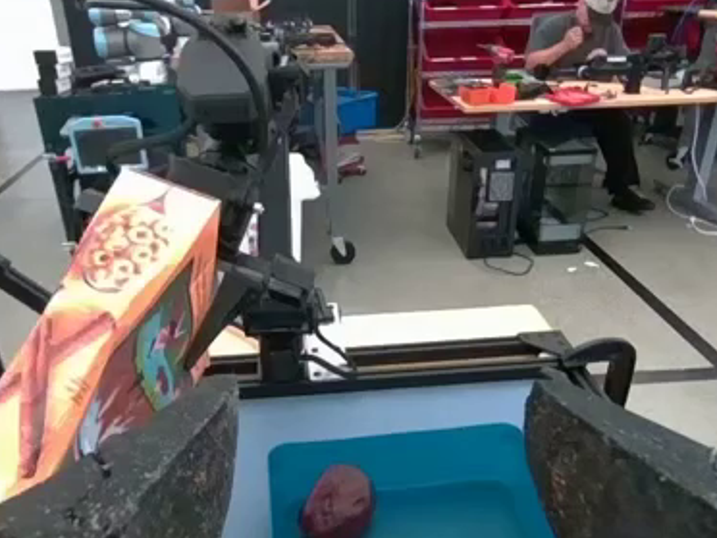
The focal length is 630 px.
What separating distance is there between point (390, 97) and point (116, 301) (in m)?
4.64

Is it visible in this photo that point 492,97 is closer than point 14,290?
No

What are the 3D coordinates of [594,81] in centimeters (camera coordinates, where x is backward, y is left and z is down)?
(-315.2, -115.4, -91.7)

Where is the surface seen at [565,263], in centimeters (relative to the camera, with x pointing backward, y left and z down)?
(-302.9, -98.2, -2.5)

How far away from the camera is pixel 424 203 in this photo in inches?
149.31

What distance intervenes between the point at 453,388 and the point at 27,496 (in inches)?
29.53

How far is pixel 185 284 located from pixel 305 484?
0.33 m

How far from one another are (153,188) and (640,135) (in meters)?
5.01

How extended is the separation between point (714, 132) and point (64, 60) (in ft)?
10.64

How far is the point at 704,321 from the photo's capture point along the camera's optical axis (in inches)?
99.17

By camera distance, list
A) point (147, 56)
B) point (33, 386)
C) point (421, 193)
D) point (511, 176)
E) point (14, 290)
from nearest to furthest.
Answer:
point (33, 386) → point (14, 290) → point (147, 56) → point (511, 176) → point (421, 193)

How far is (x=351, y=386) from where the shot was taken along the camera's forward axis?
77.5 cm

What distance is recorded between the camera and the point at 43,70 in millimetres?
2577

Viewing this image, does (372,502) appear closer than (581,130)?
Yes

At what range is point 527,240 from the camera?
3.22 meters

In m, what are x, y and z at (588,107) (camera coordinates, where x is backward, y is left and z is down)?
(-2.939, -1.051, -0.741)

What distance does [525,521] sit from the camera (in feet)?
1.94

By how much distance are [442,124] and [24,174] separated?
118.96 inches

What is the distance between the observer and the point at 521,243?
3228mm

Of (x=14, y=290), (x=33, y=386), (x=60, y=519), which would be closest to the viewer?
(x=60, y=519)

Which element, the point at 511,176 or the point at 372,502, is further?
the point at 511,176

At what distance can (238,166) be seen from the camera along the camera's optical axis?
0.45 m

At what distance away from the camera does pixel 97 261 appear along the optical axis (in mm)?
293
